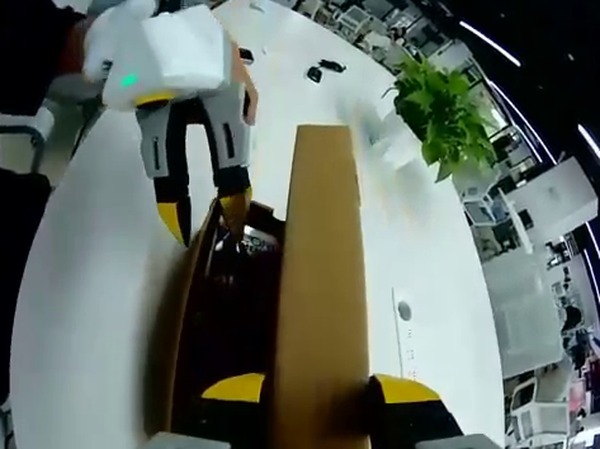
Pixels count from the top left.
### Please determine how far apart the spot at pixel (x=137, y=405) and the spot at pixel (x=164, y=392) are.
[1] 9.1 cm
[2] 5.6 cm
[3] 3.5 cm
3

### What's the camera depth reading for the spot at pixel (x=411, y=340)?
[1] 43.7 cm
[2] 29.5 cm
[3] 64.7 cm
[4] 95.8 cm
1

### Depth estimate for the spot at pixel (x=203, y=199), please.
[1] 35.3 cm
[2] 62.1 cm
1

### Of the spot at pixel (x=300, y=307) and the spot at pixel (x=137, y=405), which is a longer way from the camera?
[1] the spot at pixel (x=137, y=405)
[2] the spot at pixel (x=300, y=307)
1

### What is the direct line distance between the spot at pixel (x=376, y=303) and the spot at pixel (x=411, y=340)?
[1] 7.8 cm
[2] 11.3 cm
2

